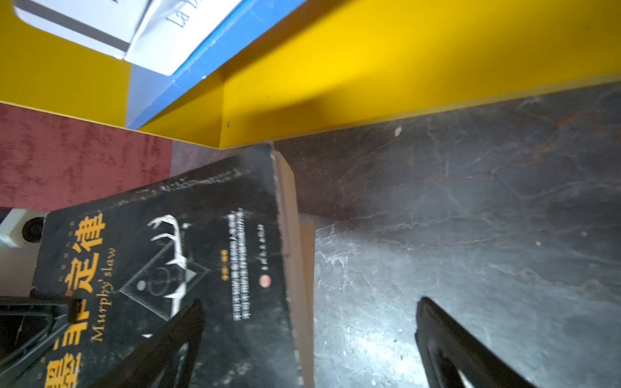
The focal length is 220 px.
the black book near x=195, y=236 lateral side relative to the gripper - Left
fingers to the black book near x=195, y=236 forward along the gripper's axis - 2 inches
